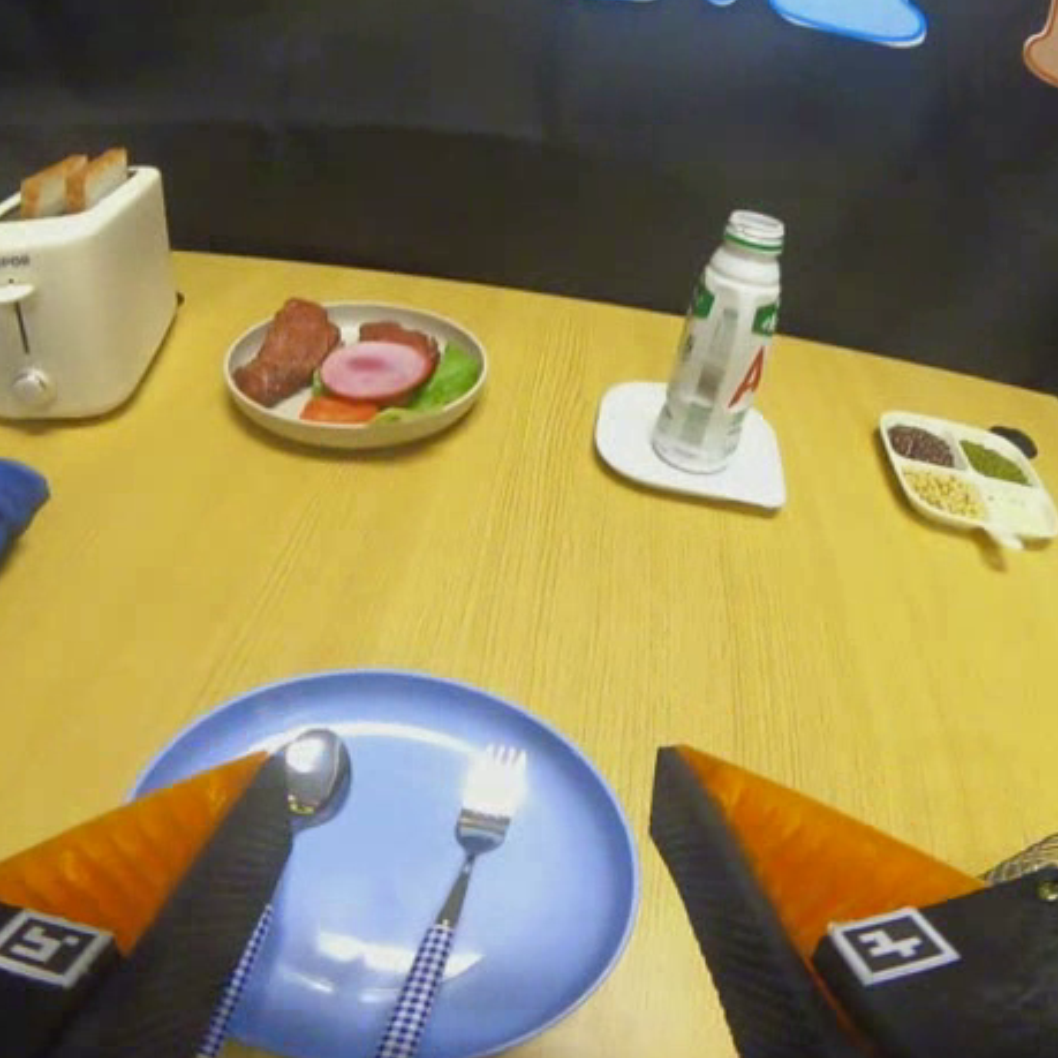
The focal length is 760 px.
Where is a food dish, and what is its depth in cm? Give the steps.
Pixel: (330, 376)
Opposite edges: (224, 368), (484, 383)
Size in pixels = √((484 − 224)² + (383 − 368)²) = 260 px
True size ≈ 20.3 cm
Depth = focal length × true size ÷ size in pixels = 760 × 20.3 ÷ 260 = 59.3 cm
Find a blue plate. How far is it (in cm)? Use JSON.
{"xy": [545, 925], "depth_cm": 23.7}
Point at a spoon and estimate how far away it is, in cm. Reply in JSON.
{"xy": [319, 768], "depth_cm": 27.8}
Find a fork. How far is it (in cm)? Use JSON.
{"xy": [494, 791], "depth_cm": 28.8}
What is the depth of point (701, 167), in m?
0.640
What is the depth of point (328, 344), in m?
0.598
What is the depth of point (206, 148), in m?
0.721
